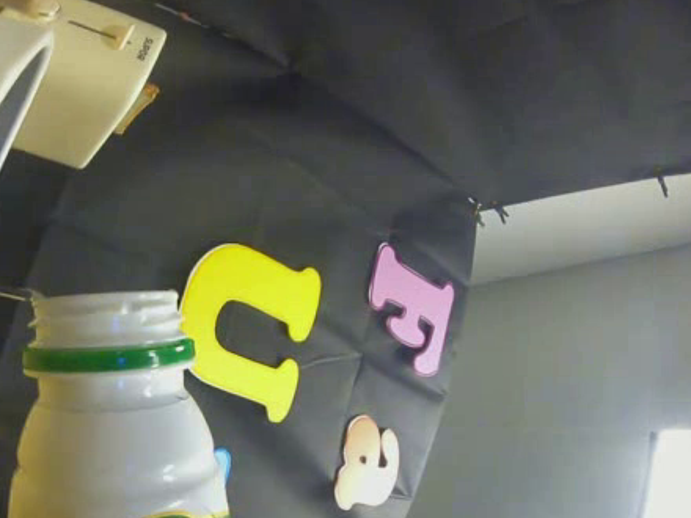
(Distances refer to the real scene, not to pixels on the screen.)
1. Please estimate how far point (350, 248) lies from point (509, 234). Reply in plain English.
Just about 2.00m.
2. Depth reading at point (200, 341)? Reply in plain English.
0.96m or so.
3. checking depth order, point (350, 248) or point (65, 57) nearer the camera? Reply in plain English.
It's point (65, 57).
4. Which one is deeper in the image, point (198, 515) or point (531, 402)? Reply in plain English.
Point (531, 402), I'd say.
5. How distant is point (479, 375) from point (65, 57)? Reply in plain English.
~3.04m
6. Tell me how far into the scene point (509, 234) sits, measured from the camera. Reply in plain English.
Approximately 3.09m.
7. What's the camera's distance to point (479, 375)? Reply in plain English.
About 3.07m from the camera.
